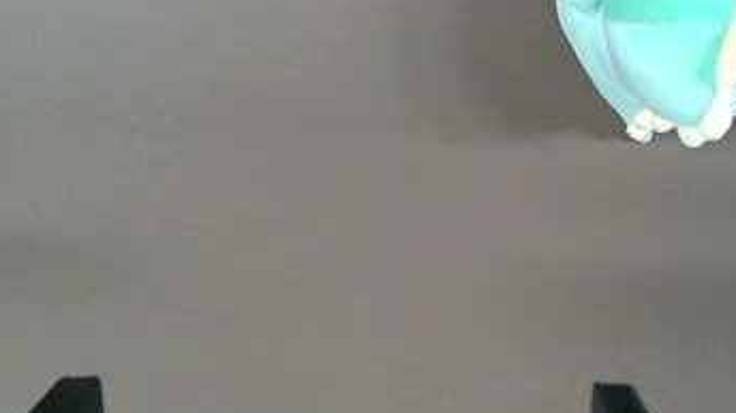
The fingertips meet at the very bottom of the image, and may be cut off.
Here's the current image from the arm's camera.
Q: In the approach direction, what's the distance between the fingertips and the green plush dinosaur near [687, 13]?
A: Around 23.0 centimeters to go.
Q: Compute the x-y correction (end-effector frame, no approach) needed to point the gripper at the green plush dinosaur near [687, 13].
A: Shift it 14.2 centimeters right and 7.4 centimeters up.
